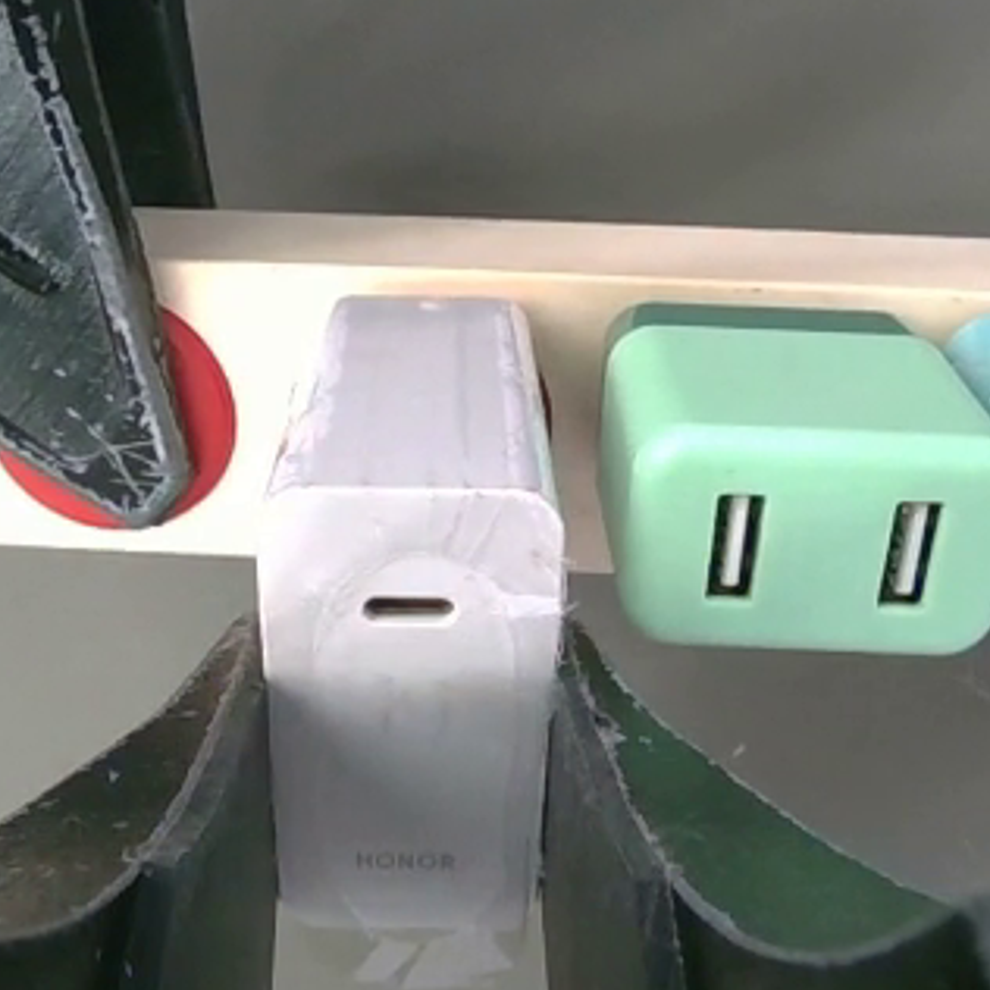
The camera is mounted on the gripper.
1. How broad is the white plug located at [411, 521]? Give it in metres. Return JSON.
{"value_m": 0.029}
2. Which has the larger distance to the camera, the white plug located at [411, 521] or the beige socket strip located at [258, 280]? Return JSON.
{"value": "beige socket strip"}
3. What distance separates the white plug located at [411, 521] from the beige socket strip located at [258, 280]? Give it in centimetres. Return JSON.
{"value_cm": 5.9}
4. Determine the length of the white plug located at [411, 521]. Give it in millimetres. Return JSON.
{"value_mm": 75}
